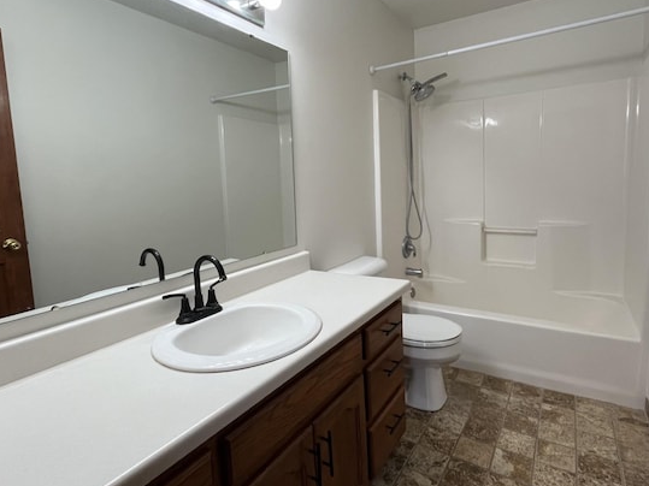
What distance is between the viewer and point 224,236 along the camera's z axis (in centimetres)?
149

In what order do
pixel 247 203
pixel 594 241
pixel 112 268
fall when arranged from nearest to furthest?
pixel 112 268 < pixel 247 203 < pixel 594 241

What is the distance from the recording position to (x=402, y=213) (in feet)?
9.27

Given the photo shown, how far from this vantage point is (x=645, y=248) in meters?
1.82

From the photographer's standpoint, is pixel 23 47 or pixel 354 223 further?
pixel 354 223

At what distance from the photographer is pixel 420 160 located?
2982mm

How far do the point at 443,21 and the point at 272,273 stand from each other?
2.36 meters

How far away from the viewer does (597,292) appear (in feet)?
7.99

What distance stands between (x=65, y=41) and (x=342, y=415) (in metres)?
1.30

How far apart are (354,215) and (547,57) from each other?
1.73 m

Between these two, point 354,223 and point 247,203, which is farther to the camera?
point 354,223

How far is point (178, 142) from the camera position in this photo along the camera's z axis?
1.31 meters

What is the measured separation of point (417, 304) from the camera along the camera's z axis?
7.82ft

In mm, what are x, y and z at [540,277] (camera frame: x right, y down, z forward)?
(1528, 240, 2592)

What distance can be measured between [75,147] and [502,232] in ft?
8.62

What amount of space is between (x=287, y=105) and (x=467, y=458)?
5.73 ft

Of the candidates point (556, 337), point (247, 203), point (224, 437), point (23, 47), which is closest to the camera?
point (224, 437)

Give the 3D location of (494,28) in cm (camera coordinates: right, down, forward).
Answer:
(121, -153, 255)

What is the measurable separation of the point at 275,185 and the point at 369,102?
1000mm

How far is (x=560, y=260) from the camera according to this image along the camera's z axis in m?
2.52

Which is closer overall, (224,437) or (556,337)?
(224,437)

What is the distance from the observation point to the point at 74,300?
105 cm

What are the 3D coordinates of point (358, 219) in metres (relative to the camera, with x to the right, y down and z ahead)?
(0.21, -0.15, 2.29)
